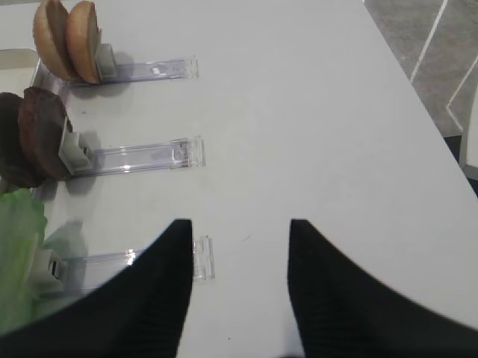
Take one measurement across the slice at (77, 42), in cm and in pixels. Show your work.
Physical size ≈ 3.6 cm
Endpoints: (66, 42), (97, 42)
Size in pixels = 97 - 66 = 31 px
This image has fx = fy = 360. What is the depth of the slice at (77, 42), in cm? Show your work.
Distance = focal length · physical size / size in pixels = 360 · 3.6 / 31 = 41.8 cm
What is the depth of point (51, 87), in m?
0.442
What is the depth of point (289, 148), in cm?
40.2
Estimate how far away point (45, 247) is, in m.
0.313
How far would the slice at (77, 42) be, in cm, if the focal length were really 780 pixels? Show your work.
Distance = focal length · physical size / size in pixels = 780 · 3.6 / 31 = 90.6 cm
